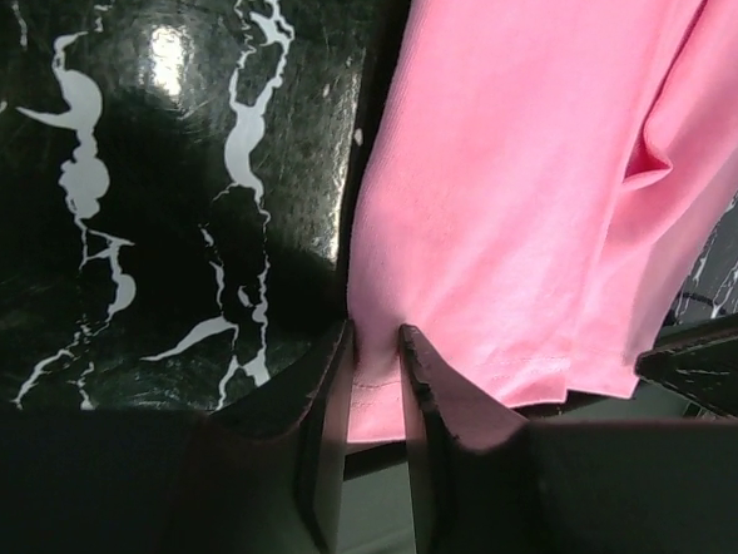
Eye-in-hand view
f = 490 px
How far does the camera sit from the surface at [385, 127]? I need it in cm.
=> About 13.0 cm
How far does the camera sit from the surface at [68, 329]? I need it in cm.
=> About 11.0 cm
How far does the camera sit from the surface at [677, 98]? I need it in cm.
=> About 18.6 cm
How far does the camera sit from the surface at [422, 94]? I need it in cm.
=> About 13.1 cm
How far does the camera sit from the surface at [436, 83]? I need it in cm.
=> About 13.2 cm
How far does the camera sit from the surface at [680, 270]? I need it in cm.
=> About 25.0 cm
